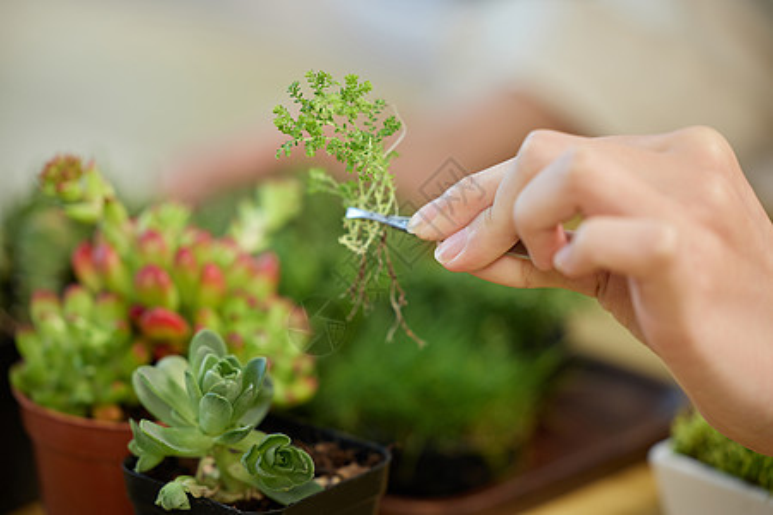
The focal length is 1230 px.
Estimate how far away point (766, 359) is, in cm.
37.1
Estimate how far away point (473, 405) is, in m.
0.56
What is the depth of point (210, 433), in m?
0.39
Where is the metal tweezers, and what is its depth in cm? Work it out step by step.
Position in the image: (404, 222)
Edges: (347, 210), (528, 253)
Size in the image = √((528 - 347)² + (253 - 210)²) = 186 px
Actual size ≈ 6.0 cm
Distance = focal length · actual size / size in the image = 1230 · 6.0 / 186 = 39.7 cm
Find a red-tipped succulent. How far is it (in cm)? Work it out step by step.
Position in the image: (174, 280)
Edges: (40, 177), (311, 359)
Size in the image = √((311 - 40)² + (359 - 177)²) = 326 px
Actual size ≈ 12.6 cm
Distance = focal length · actual size / size in the image = 1230 · 12.6 / 326 = 47.5 cm
